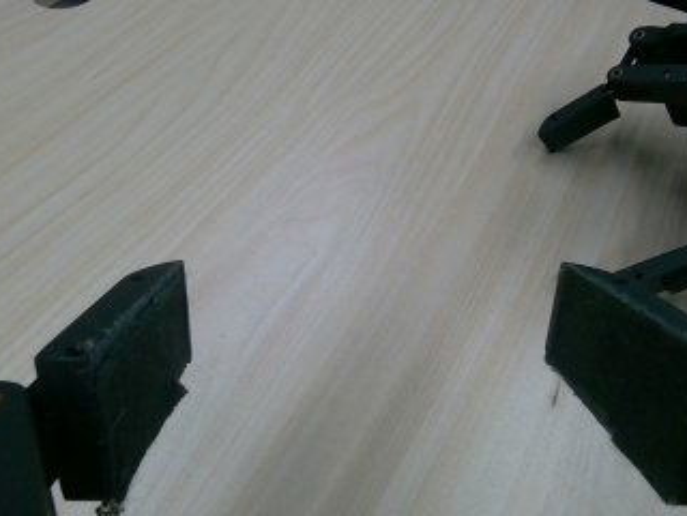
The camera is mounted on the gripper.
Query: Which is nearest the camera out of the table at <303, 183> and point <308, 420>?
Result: Point <308, 420>.
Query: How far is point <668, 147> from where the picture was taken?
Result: 29.1 cm.
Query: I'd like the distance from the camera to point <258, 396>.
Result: 19.7 cm.
